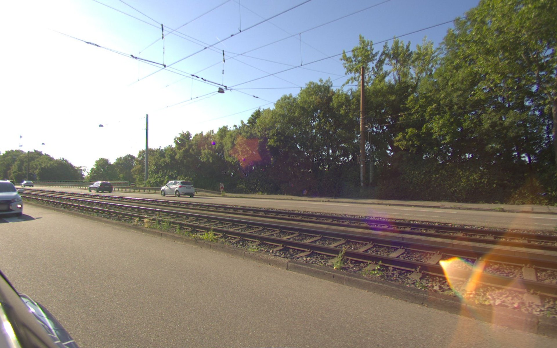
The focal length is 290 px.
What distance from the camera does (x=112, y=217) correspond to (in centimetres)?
1118

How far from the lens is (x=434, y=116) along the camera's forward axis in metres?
22.4

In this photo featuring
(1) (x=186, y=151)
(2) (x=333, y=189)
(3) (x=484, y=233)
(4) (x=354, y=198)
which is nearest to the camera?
(3) (x=484, y=233)

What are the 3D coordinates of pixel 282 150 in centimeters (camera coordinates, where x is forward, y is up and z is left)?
(3053, 235, -83)

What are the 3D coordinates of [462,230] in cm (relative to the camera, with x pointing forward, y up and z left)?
(799, -153, -521)

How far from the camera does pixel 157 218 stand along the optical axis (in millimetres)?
11288

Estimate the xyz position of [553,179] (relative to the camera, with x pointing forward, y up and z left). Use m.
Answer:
(18.09, -0.36, -17.45)

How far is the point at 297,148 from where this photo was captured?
97.2ft

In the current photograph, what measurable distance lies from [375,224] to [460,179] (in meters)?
15.5

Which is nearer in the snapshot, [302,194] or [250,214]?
[250,214]

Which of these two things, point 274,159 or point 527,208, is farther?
point 274,159

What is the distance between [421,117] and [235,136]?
63.5ft

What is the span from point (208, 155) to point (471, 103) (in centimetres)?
2816

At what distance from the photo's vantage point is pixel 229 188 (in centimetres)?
3547

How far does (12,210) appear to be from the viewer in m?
13.2

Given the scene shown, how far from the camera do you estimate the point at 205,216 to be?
11333 millimetres

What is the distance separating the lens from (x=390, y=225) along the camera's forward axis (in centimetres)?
916

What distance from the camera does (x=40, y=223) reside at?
9904mm

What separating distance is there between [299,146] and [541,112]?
1957 centimetres

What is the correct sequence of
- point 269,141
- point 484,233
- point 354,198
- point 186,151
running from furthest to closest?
point 186,151, point 269,141, point 354,198, point 484,233

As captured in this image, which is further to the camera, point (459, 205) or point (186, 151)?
point (186, 151)

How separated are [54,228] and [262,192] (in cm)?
2445

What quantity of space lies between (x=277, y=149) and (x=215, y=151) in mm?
10115
